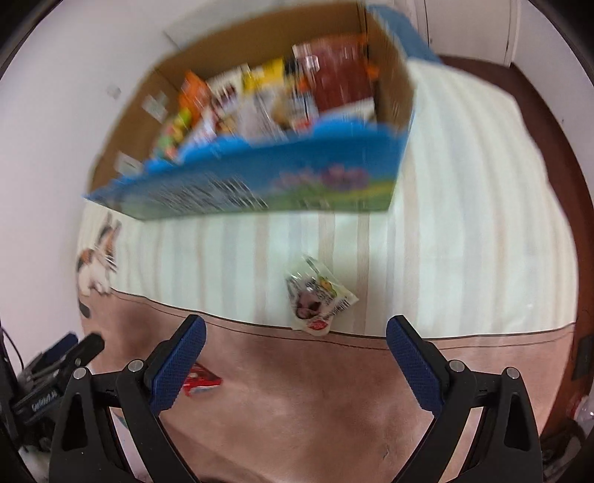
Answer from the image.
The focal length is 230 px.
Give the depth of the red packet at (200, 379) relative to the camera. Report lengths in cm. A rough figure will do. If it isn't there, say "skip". 26 cm or so.
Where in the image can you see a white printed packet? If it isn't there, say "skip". (317, 299)
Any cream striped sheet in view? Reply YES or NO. YES
